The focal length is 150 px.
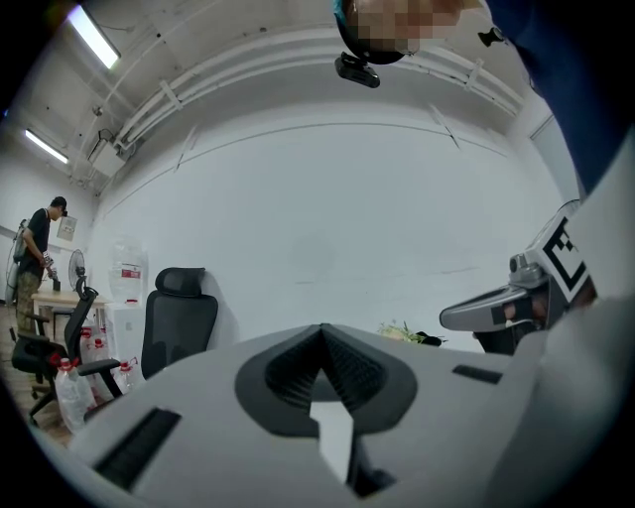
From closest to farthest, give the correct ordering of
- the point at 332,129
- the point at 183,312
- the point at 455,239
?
the point at 183,312
the point at 455,239
the point at 332,129

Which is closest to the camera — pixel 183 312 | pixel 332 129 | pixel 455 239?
pixel 183 312

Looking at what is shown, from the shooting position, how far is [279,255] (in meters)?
0.712

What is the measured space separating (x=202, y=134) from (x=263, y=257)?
156.9cm

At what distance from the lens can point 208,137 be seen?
3.347ft

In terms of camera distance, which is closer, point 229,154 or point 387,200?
point 387,200

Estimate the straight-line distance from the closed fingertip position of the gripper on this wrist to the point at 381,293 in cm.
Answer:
61.0

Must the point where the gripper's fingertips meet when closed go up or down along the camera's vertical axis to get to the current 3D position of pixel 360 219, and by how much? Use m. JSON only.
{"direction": "up", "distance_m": 0.228}

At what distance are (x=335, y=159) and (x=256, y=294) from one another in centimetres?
89.0

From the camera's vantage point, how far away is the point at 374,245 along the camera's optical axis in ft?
2.267

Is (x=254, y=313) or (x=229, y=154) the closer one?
(x=254, y=313)

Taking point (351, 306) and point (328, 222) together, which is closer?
point (351, 306)

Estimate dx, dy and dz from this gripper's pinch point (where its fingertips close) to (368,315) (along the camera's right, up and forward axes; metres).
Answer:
(0.217, -0.217, 0.510)

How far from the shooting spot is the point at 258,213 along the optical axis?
0.775 meters

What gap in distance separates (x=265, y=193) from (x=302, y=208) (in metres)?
0.249

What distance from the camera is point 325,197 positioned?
0.767 meters

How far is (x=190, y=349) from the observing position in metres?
0.483

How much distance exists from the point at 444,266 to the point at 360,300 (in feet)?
1.603

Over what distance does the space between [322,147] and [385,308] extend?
101.2 cm

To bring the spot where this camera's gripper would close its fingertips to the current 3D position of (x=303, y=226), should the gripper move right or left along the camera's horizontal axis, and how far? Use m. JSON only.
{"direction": "left", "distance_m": 0.083}

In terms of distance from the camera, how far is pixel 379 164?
2.625 ft

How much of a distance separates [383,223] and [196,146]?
5.760 feet

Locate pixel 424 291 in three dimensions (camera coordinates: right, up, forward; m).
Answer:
(0.510, -0.177, 0.621)

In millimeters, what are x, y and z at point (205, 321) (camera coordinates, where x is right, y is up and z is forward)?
(-513, -310, 557)

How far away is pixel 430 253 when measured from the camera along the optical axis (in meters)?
0.660

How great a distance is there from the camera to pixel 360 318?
24.37 inches

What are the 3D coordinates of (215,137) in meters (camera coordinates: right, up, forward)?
(-0.939, 1.078, 1.005)
